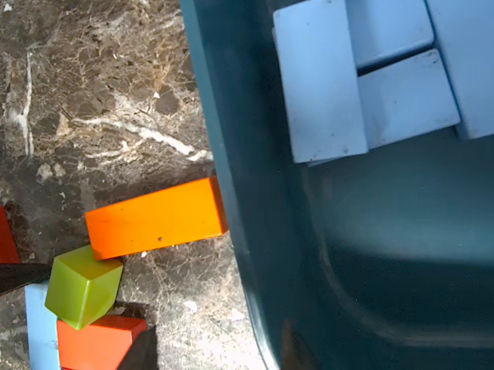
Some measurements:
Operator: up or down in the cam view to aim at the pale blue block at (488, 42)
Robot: I'd say up.
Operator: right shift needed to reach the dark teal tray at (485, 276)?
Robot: yes
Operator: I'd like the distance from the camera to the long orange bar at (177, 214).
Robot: Approximately 18.4 cm.
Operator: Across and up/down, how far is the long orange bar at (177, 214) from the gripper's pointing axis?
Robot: It's 2.2 cm to the left and 2.4 cm down.
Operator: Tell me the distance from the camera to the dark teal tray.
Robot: Approximately 13.9 cm.
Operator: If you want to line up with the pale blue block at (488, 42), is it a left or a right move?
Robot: Right, judging by the image.
